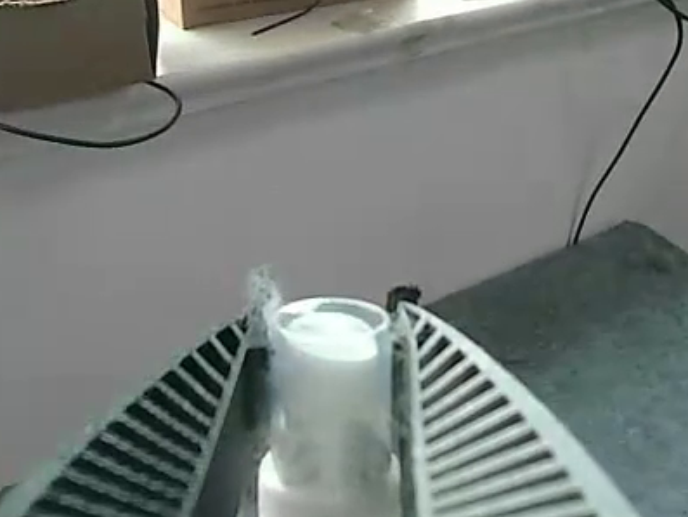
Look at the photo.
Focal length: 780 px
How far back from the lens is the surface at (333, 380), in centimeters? About 12.3 centimeters from the camera.
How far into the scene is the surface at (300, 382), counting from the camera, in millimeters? About 125 millimeters.
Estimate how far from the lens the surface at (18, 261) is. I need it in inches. Approximately 17.8 inches.
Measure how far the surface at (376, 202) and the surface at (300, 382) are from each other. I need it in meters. approx 0.480 meters
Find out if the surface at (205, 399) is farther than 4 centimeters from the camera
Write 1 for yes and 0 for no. 1
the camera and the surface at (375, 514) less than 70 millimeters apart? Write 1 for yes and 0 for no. 0
